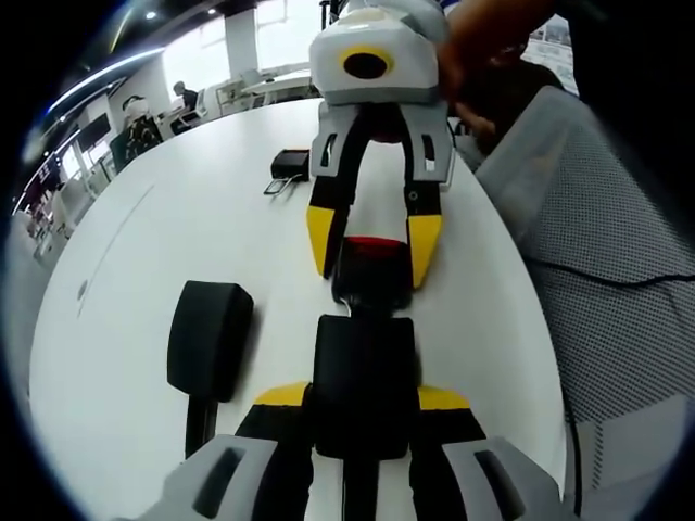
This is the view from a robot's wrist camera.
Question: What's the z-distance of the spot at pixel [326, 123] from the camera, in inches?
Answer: around 5.5 in

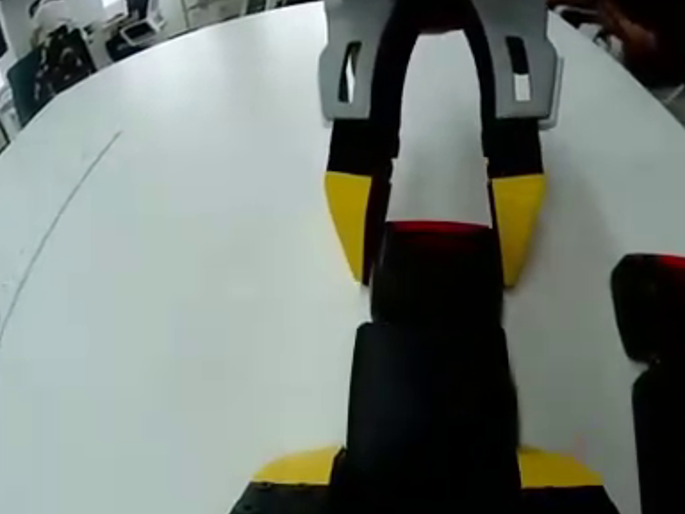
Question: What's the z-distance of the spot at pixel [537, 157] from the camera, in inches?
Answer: around 5.0 in

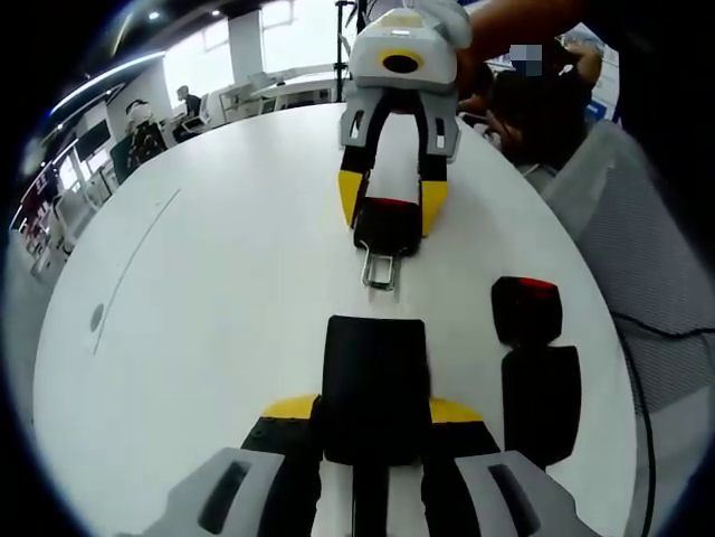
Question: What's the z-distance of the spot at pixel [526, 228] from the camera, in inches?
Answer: around 8.5 in

